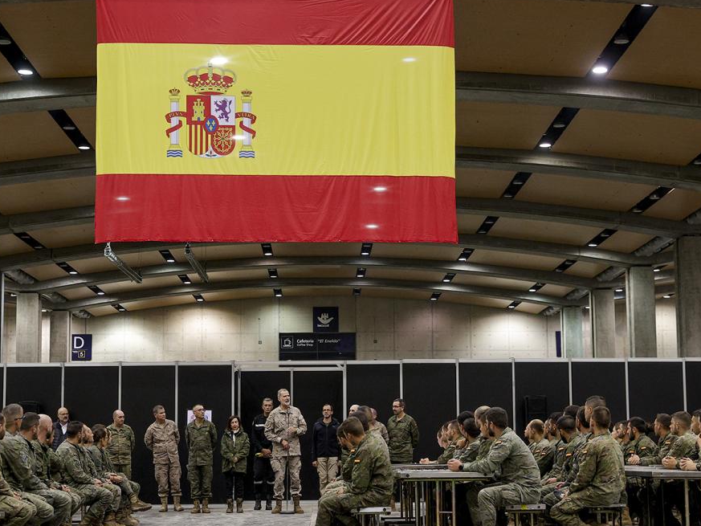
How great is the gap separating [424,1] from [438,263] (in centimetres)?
2234

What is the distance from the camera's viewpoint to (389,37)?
8.89m

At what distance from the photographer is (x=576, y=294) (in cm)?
3537

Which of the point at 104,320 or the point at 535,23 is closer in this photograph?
the point at 535,23

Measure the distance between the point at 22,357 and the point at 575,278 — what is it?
18.0 meters

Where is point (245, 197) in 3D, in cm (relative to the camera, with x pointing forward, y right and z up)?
(873, -93, 57)

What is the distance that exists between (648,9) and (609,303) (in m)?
21.0

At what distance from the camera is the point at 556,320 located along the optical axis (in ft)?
128

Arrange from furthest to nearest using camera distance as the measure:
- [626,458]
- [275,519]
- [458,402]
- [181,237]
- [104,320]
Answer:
[104,320] > [458,402] > [275,519] > [626,458] > [181,237]

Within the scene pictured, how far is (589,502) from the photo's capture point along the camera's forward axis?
8916 mm

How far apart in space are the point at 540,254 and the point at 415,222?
2013 centimetres

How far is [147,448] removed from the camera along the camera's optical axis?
60.0ft

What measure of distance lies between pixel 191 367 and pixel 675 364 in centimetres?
918

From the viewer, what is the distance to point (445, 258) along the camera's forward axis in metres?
30.8

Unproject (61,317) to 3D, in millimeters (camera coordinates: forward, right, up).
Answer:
(36895, -10737, -2028)

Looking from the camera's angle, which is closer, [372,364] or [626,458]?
[626,458]

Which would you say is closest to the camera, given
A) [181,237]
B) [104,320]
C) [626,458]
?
[181,237]

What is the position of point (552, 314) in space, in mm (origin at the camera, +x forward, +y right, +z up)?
(39125, 7957, -2028)

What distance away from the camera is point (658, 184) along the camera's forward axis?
20.0m

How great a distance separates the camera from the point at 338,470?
630 inches

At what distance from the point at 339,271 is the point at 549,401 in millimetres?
15963

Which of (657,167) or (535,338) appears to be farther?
(535,338)

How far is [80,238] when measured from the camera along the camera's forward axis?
27220 millimetres
